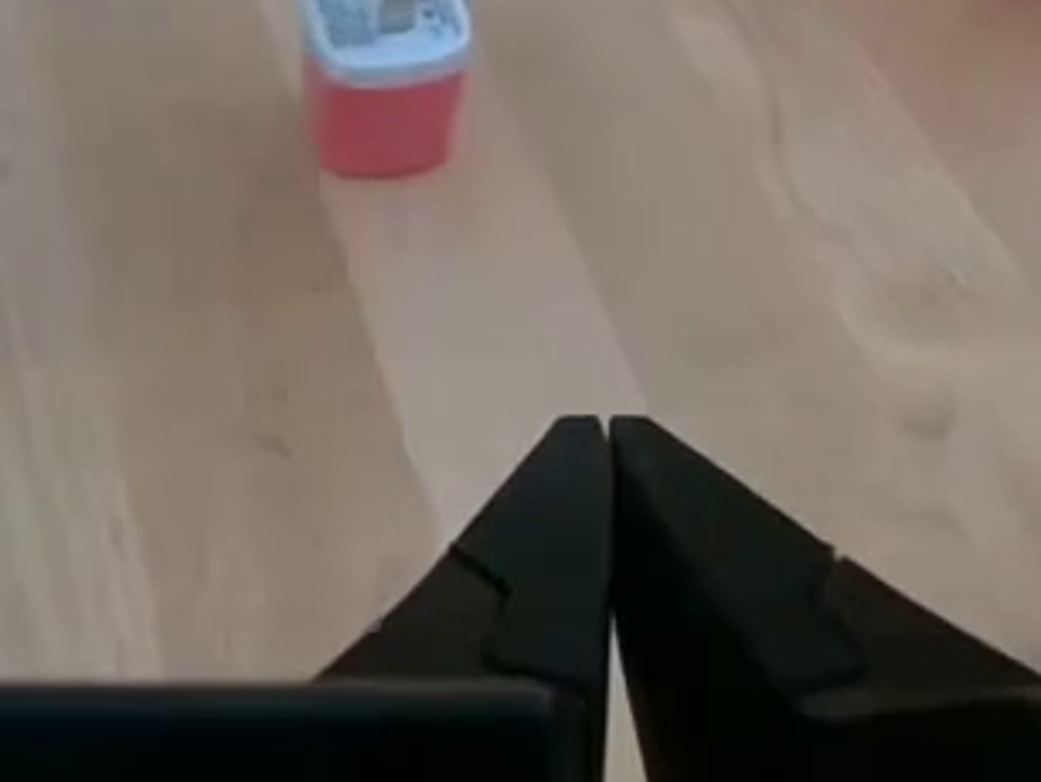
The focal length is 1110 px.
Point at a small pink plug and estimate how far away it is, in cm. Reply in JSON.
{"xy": [389, 69], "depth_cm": 20.4}
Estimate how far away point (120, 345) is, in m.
0.202
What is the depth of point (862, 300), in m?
0.230
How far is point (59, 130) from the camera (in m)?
0.226
